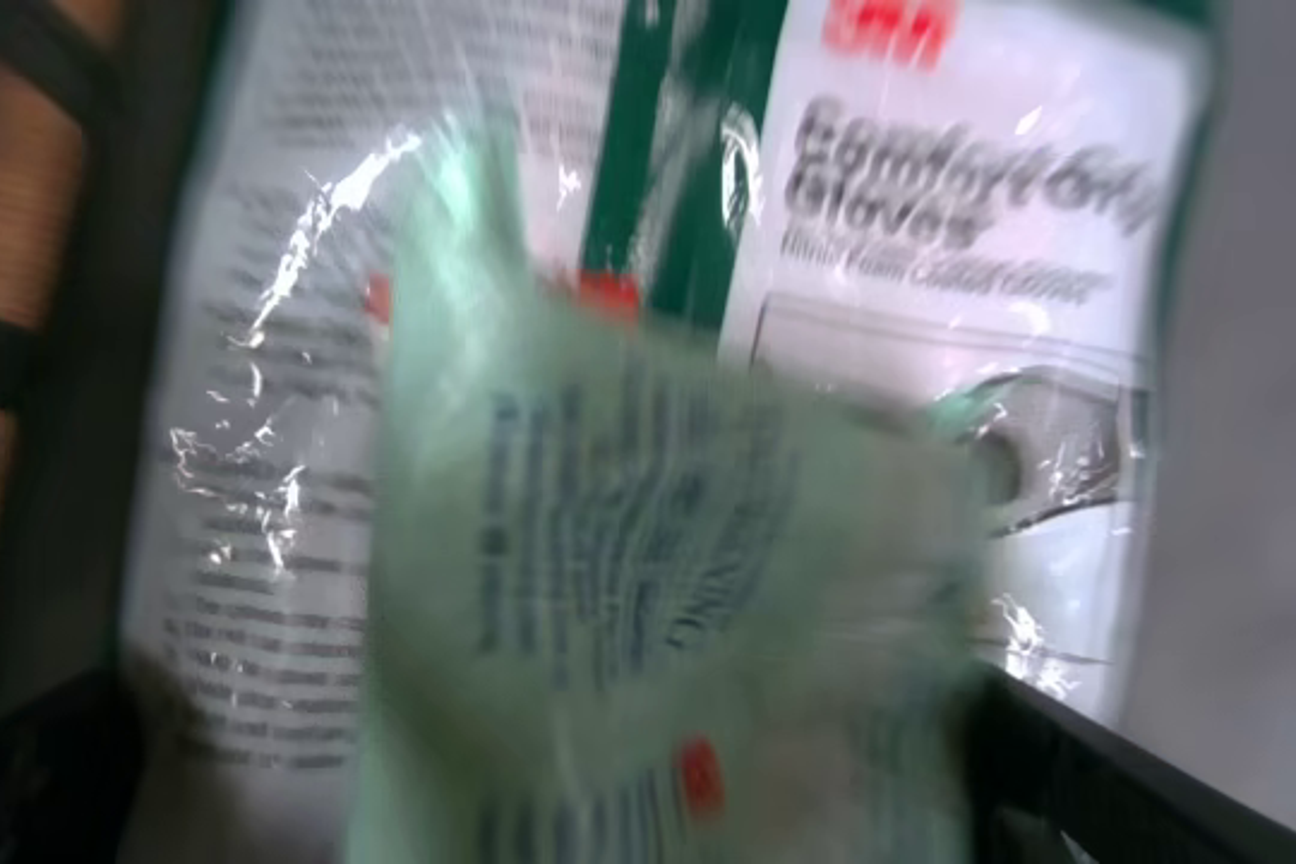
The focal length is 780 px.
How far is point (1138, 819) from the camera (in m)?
0.064
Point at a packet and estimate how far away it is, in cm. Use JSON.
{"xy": [678, 548], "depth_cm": 8.5}
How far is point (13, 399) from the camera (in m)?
0.092
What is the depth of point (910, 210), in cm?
9.9
